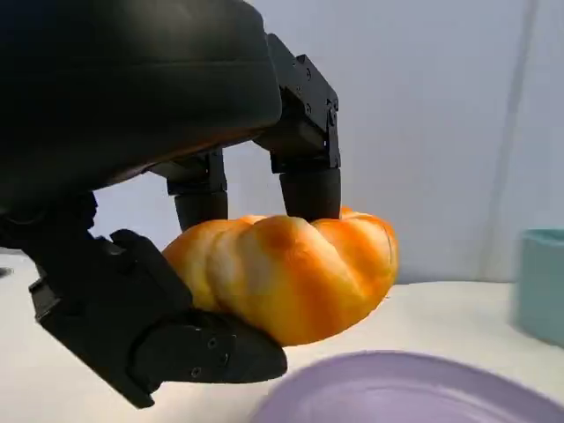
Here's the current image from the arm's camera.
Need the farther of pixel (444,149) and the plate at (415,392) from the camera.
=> pixel (444,149)
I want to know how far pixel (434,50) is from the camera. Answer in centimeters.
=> 36.8 centimeters
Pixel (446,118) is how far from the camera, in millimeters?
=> 386 millimeters
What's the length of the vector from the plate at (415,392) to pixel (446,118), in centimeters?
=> 29.4 centimeters
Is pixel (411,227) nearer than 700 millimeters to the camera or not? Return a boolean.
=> true
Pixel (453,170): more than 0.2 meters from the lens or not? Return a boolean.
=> true
